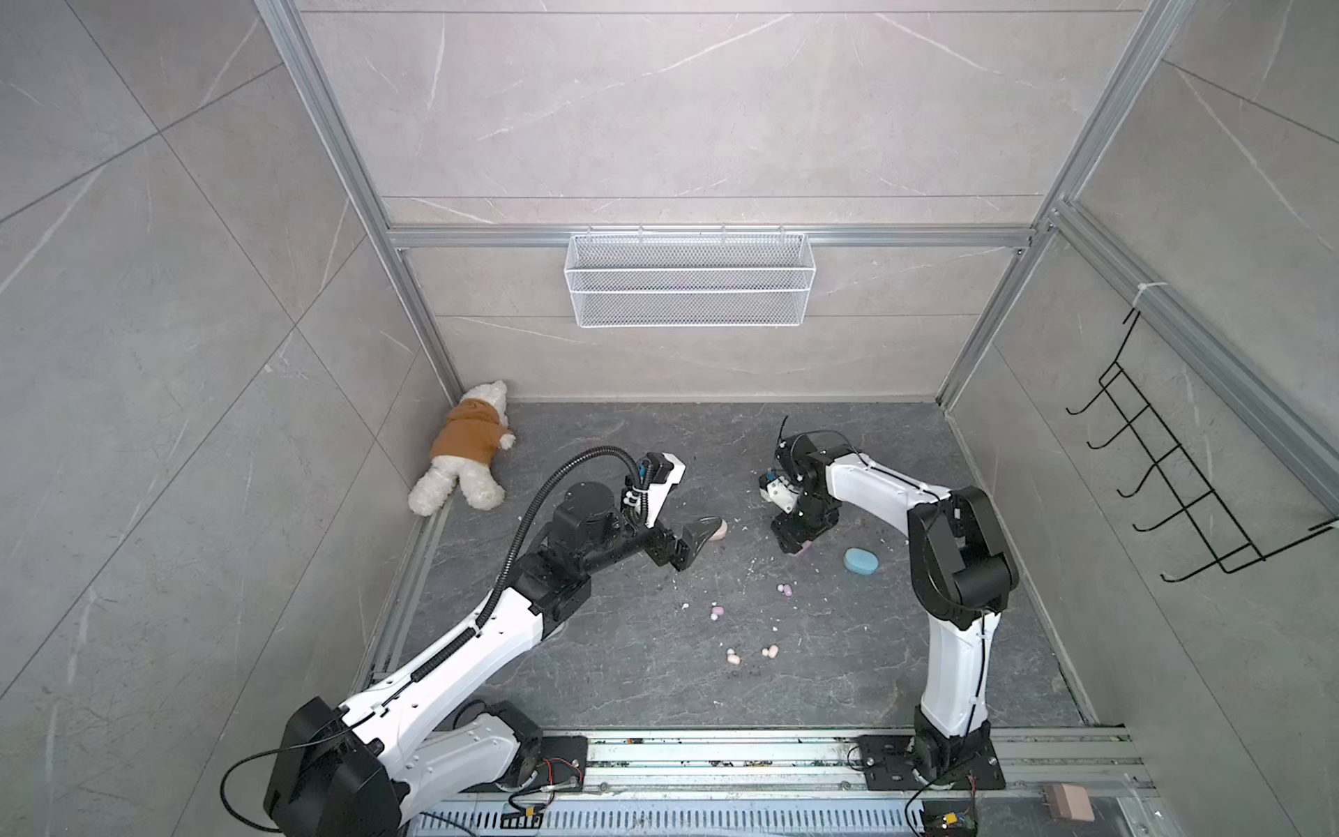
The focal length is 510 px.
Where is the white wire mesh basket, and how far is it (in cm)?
(782, 266), 94.1 cm
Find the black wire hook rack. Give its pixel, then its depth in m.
(1116, 381), 0.785 m
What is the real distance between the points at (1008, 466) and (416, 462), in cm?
124.4
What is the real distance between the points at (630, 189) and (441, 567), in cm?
77.5
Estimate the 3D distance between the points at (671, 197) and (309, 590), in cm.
86.2
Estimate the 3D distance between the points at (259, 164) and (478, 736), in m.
0.800
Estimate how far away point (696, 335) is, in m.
1.124
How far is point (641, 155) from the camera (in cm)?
84.3
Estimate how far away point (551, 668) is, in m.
0.842
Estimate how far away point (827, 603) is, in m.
0.912
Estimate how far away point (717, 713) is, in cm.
79.8
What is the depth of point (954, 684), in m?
0.603
